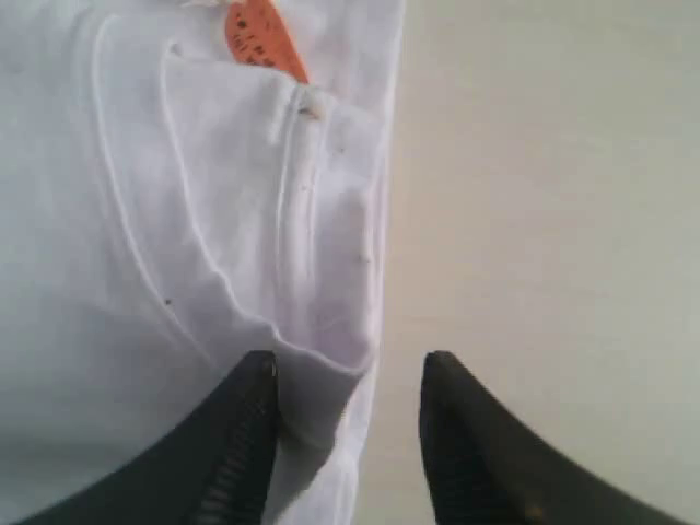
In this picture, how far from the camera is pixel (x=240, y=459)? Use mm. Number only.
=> 84
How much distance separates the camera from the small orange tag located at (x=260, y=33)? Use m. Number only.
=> 0.167
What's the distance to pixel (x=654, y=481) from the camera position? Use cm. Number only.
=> 19.0
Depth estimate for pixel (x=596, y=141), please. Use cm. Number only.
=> 19.2
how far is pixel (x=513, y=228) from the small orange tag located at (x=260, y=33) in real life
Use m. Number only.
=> 0.106
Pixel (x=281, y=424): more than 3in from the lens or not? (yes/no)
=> yes
